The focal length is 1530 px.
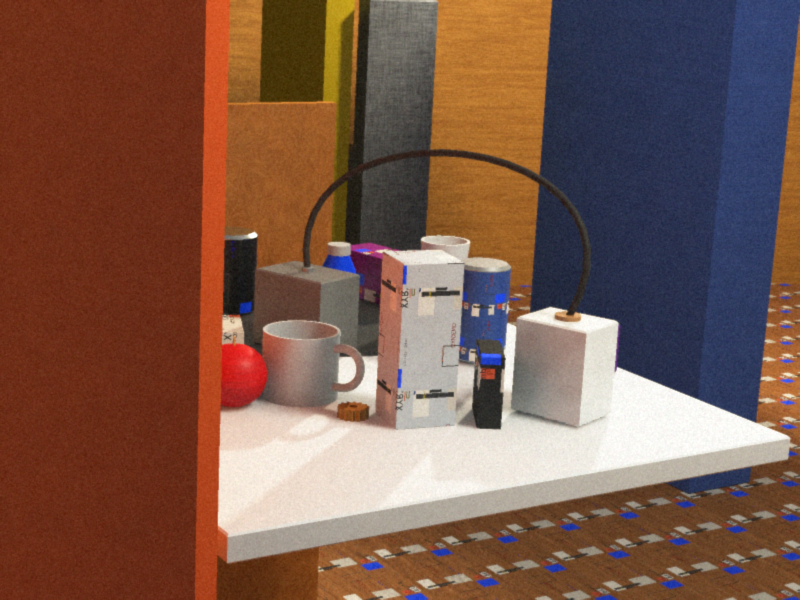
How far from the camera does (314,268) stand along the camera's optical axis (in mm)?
1908

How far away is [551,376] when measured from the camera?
1.655m

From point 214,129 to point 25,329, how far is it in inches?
20.54

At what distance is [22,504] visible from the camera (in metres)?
1.693

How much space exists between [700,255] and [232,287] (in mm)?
1487

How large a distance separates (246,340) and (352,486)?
0.524 meters

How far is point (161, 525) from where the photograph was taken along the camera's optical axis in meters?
1.347

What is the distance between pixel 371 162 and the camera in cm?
184.5

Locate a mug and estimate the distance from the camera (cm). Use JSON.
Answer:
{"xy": [305, 363], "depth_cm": 166.2}

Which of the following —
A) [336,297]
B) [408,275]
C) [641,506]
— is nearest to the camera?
[408,275]

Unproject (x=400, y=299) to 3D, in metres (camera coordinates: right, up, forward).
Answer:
(0.001, 0.001, 1.584)

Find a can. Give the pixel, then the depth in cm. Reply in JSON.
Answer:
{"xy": [483, 304], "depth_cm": 184.6}

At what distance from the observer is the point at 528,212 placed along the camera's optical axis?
17.192 feet

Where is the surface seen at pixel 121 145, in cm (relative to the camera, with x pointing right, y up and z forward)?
(-24.7, 13.7, 135.6)

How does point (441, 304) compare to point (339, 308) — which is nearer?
point (441, 304)

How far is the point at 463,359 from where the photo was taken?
6.129 ft

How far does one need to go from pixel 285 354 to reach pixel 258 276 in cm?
25.1

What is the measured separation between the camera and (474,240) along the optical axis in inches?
205.36

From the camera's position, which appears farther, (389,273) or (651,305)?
(651,305)
